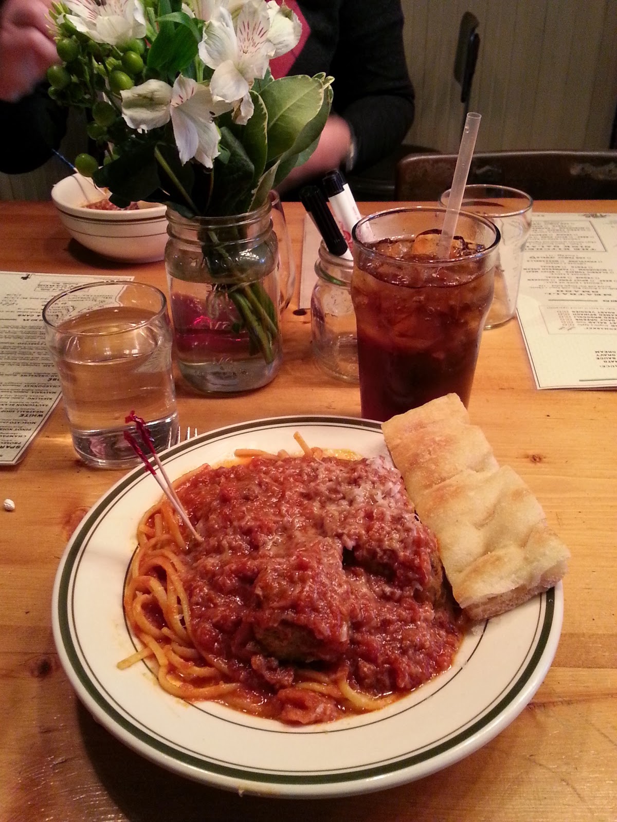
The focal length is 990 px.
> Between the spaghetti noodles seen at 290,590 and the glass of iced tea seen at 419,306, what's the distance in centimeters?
around 20.9 cm
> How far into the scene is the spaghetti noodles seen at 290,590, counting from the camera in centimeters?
around 48.4 cm
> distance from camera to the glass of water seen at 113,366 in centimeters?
around 63.3 cm
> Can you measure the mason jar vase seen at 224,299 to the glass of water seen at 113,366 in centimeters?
around 9.5 cm
